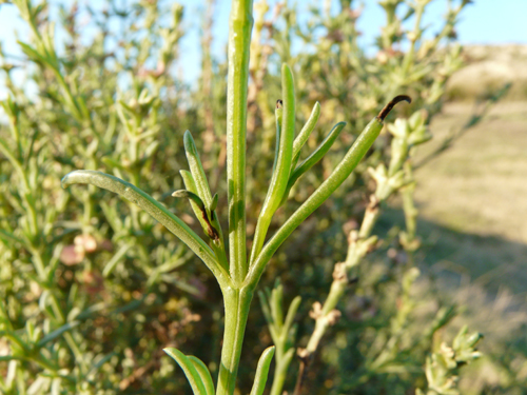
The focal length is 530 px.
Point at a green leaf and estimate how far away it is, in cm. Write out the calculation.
Location: (281, 162)
Edges: (252, 261), (290, 70)
Apparent span = √((290 − 252)² + (261 − 70)²) = 195 px
Actual span ≈ 2.8 cm
Depth = focal length × actual span ÷ apparent span = 530 × 2.8 ÷ 195 = 7.6 cm
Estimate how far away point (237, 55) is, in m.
0.07
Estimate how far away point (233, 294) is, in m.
0.08
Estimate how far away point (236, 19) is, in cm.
6.9
